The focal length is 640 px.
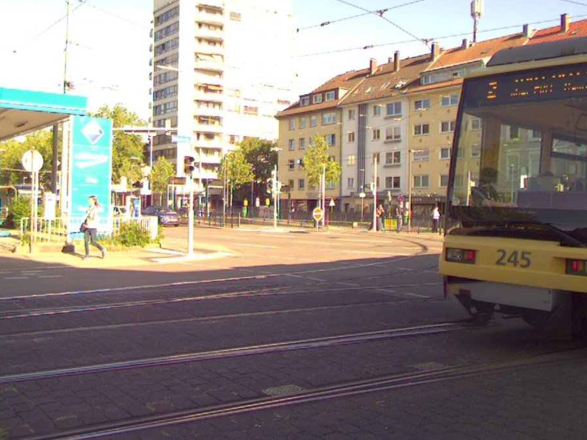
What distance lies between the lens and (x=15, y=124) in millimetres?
27988

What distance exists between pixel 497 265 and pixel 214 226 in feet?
106

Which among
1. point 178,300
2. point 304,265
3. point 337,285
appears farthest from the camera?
point 304,265

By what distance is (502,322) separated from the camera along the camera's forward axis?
631 centimetres

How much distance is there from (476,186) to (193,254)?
10.2 m

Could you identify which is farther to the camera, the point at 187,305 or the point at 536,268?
the point at 187,305

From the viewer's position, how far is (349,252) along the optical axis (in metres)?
19.1

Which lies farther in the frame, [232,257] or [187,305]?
[232,257]

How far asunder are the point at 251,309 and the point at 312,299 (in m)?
1.39

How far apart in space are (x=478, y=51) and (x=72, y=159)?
1388 centimetres

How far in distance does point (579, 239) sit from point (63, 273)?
28.6ft

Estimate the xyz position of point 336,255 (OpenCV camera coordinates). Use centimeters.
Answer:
(109, 92, 1797)

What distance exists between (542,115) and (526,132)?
37 cm

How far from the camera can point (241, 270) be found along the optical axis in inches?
507

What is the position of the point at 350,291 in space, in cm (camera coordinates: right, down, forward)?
(83, 106, 1025)

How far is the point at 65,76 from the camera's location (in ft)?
99.9

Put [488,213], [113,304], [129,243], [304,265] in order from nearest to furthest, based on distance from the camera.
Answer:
[488,213]
[113,304]
[304,265]
[129,243]

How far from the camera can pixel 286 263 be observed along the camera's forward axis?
1507cm

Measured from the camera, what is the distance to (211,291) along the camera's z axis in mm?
9601

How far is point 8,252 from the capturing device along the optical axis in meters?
15.6

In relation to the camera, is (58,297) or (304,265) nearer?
(58,297)

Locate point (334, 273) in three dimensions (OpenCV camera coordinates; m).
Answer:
(0.73, 1.00, 12.82)

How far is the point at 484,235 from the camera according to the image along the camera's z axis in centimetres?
678
